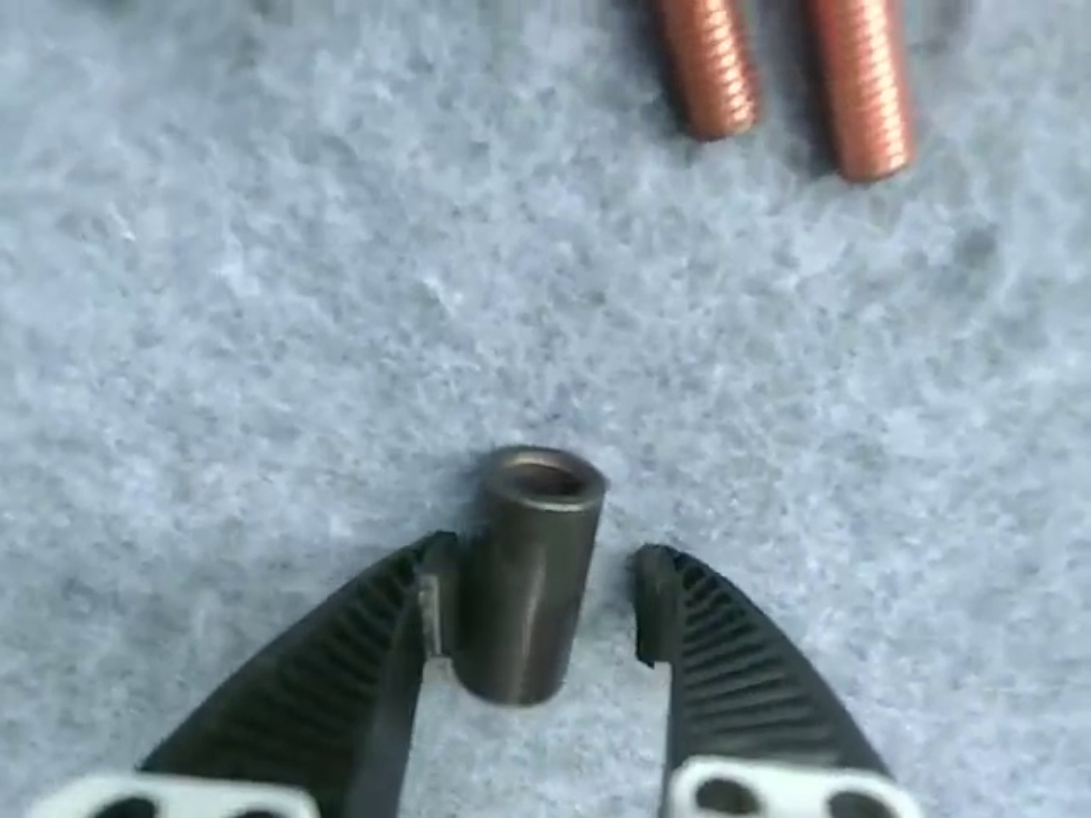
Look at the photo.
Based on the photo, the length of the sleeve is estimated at 3.7 cm.
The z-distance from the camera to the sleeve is 10.1 cm.
